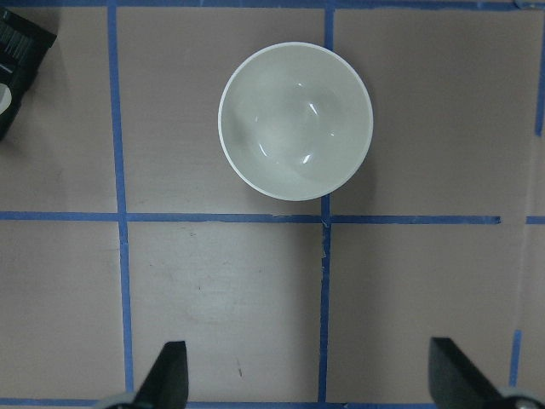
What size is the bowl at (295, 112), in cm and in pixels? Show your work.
Physical size: about 15.1 cm
Edge pixels: (295, 42), (295, 200)
Apparent size = 200 - 42 = 158 px
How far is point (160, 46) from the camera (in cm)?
44.0
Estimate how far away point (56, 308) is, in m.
0.48
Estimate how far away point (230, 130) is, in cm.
41.2
